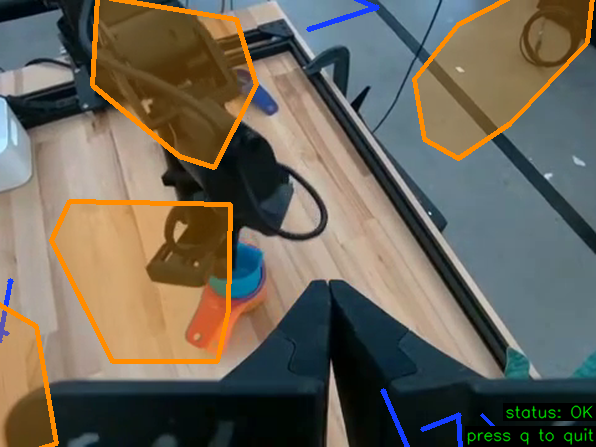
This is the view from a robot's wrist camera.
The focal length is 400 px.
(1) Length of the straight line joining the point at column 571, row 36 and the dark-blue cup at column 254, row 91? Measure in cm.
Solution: 198.7
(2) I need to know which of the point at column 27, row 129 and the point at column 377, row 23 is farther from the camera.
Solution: point at column 377, row 23
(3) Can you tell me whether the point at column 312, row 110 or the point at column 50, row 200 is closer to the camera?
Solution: point at column 50, row 200
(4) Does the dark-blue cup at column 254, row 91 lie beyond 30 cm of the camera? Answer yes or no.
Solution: Yes
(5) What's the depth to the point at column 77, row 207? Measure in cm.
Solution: 64.7
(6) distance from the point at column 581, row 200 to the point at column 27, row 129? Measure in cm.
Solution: 187.9
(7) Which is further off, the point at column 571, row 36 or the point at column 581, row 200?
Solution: point at column 571, row 36
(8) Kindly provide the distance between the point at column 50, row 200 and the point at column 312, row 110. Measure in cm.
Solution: 47.9
